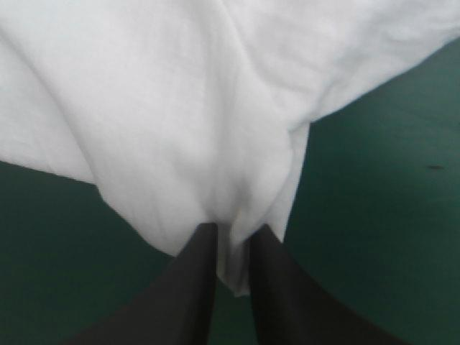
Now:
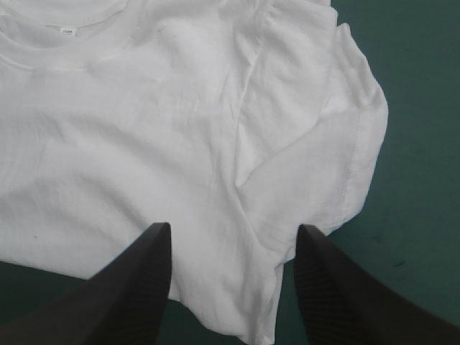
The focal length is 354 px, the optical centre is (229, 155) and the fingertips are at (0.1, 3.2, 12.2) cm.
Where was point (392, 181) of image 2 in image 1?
out of view
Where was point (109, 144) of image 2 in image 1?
out of view
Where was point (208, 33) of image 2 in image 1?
out of view
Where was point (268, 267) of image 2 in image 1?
[274, 127]
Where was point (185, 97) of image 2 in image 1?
out of view
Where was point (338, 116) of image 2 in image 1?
out of view
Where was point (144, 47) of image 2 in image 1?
out of view
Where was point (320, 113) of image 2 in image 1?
out of view
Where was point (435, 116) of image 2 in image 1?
out of view
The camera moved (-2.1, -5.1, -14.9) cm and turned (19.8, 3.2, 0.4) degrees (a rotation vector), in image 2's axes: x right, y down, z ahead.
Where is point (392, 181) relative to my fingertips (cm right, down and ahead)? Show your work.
In image 1: out of view, so can't triangulate
Depth: about 25.5 cm
Right of the camera = (x - centre x) * depth / focal length = (392 - 229) * 25.5 / 354 = 11.7 cm
Down from the camera = (y - centre y) * depth / focal length = (181 - 155) * 25.5 / 354 = 1.9 cm
From the fingertips = (right, down, depth) - fingertips = (11.7, 1.9, 25.5) - (0.1, 3.2, 12.2) = (11.6, -1.3, 13.3) cm
Would closing now pinch that exact spot? no
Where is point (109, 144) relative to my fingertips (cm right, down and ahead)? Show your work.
In image 1: out of view, so can't triangulate
Depth: about 29.5 cm
Right of the camera = (x - centre x) * depth / focal length = (109 - 229) * 29.5 / 354 = -10.0 cm
Down from the camera = (y - centre y) * depth / focal length = (144 - 155) * 29.5 / 354 = -0.9 cm
From the fingertips = (right, down, depth) - fingertips = (-10.0, -0.9, 29.5) - (0.1, 3.2, 12.2) = (-10.1, -4.1, 17.3) cm
Would closing now pinch that exact spot? no
